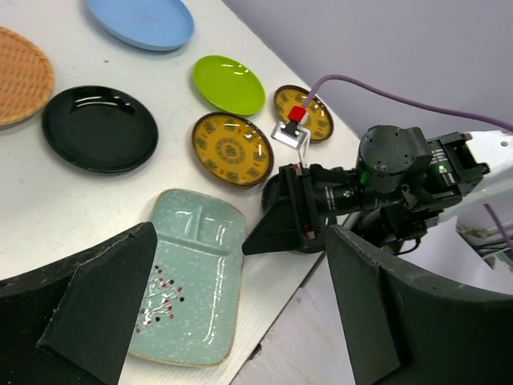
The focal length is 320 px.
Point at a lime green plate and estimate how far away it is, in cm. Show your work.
Pixel: (225, 82)
Endpoints: (194, 68), (264, 103)
Size in pixels = sqrt((264 - 194)^2 + (103 - 68)^2) = 78 px
Actual size ≈ 14.9 cm
Depth = focal length * actual size / size in pixels = 320 * 14.9 / 78 = 61.1 cm
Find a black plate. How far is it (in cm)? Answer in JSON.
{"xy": [97, 126], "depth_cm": 44.8}
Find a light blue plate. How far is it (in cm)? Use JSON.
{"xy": [148, 24], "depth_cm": 60.5}
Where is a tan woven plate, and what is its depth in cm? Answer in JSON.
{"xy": [27, 80], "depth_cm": 42.4}
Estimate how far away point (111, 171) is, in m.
0.415
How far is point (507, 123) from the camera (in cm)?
61.5
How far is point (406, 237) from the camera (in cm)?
50.3
